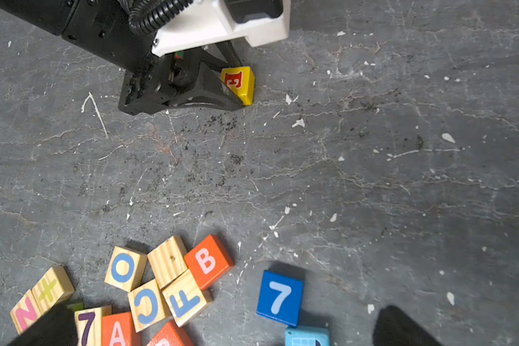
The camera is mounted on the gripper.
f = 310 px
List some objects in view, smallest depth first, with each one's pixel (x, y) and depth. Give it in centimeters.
1. blue number block: [280, 296], 22.5 cm
2. wooden letter block: [185, 300], 24.8 cm
3. wooden letter block: [209, 260], 25.1 cm
4. wooden letter block: [148, 307], 25.6 cm
5. wooden letter block: [167, 261], 26.4 cm
6. wooden letter block: [126, 267], 27.4 cm
7. wooden letter block: [55, 286], 29.3 cm
8. wooden letter block: [26, 312], 29.5 cm

